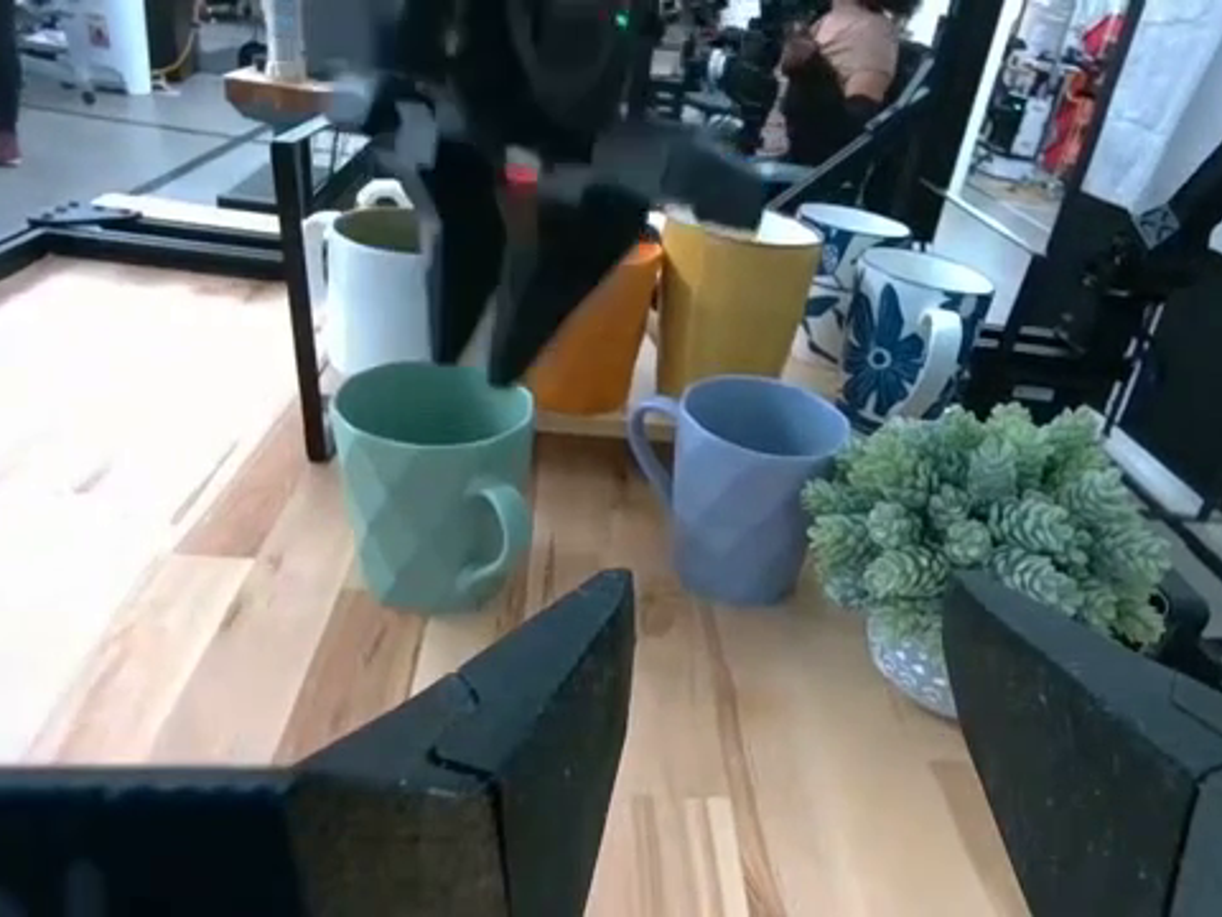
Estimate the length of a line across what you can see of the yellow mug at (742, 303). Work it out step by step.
Physical size ≈ 8.4 cm
Opposite edges: (660, 303), (803, 303)
Size in pixels = 803 - 660 = 143 px
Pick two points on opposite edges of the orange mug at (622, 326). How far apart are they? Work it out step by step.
Physical size ≈ 10.0 cm
Opposite edges: (558, 412), (659, 277)
Size in pixels = √((659 - 558)² + (412 - 277)²) = 169 px
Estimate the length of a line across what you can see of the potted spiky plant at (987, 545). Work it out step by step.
Physical size ≈ 13.2 cm
Opposite edges: (833, 598), (1132, 497)
Size in pixels = √((1132 - 833)² + (598 - 497)²) = 316 px
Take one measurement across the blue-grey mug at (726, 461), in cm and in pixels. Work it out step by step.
Physical size ≈ 12.0 cm
Opposite edges: (682, 585), (756, 379)
Size in pixels = √((756 - 682)² + (585 - 379)²) = 219 px
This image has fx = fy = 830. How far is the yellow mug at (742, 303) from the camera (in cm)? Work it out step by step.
Distance = focal length · physical size / size in pixels = 830 · 8.4 / 143 = 48.8 cm
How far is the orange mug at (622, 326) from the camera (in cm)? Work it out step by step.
Distance = focal length · physical size / size in pixels = 830 · 10.0 / 169 = 49.1 cm
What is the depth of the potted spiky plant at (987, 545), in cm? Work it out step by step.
Distance = focal length · physical size / size in pixels = 830 · 13.2 / 316 = 34.7 cm
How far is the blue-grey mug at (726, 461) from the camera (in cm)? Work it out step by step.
Distance = focal length · physical size / size in pixels = 830 · 12.0 / 219 = 45.5 cm
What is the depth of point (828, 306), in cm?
59.9
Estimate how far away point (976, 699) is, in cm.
9.5
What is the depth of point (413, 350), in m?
0.453
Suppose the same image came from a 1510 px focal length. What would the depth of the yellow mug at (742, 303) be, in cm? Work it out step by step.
Distance = focal length · physical size / size in pixels = 1510 · 8.4 / 143 = 88.7 cm
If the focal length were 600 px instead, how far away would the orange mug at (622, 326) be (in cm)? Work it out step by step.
Distance = focal length · physical size / size in pixels = 600 · 10.0 / 169 = 35.5 cm
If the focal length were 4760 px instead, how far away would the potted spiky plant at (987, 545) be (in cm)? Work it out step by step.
Distance = focal length · physical size / size in pixels = 4760 · 13.2 / 316 = 198.8 cm
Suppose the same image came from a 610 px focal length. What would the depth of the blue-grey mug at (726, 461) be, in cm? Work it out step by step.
Distance = focal length · physical size / size in pixels = 610 · 12.0 / 219 = 33.4 cm
